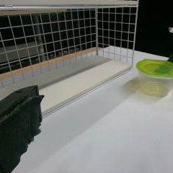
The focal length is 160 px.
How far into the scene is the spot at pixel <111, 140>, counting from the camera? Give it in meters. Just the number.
0.251

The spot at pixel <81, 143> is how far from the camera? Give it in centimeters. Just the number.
24.9

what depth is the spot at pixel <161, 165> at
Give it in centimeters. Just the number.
20.5

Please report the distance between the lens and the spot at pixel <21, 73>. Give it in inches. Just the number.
18.8

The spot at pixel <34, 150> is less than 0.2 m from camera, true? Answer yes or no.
no

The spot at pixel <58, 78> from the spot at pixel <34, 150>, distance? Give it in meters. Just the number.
0.215

